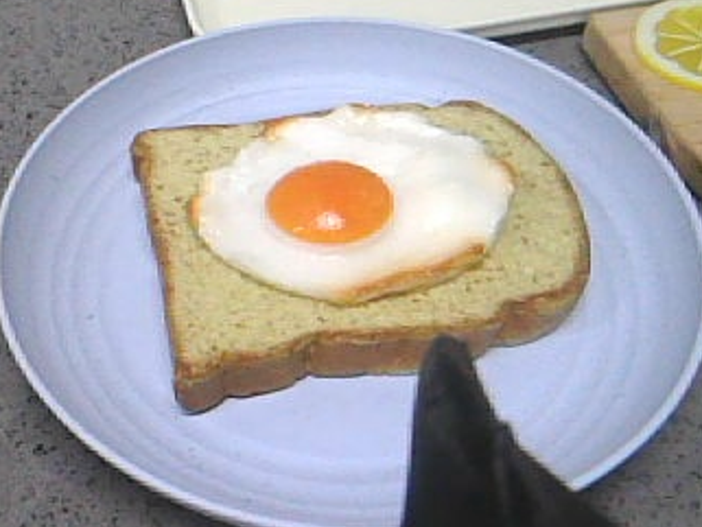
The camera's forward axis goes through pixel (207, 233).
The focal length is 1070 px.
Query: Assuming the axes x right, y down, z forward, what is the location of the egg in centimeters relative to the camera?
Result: [4.9, -0.9, 34.3]
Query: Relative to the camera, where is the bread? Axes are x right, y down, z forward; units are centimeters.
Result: [1.2, 3.2, 32.4]
